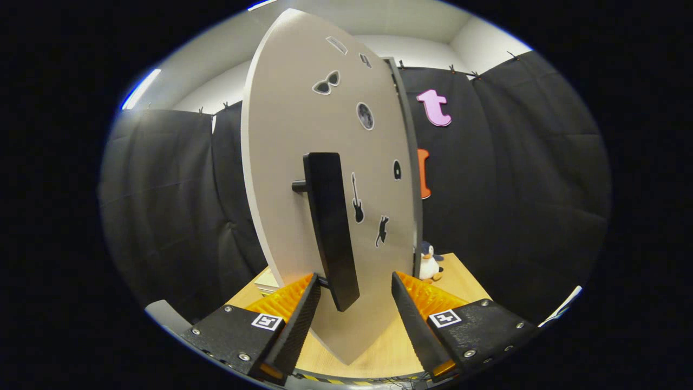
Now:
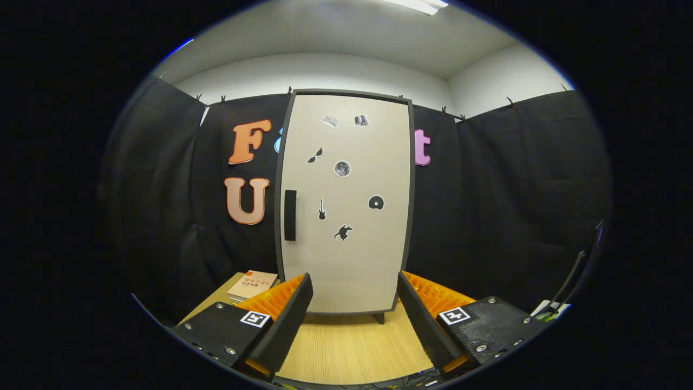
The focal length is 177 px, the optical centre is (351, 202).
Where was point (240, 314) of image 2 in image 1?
on the gripper
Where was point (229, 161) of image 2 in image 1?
hidden
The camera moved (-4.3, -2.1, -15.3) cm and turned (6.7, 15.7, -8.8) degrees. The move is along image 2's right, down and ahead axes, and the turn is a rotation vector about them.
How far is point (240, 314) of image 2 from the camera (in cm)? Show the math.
Match in image 1: it moves with the camera, so can't triangulate
Estimated depth ≈ 6.0 cm
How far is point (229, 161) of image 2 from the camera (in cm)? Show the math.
Match in image 1: hidden, so can't triangulate
Estimated depth ≈ 80.9 cm
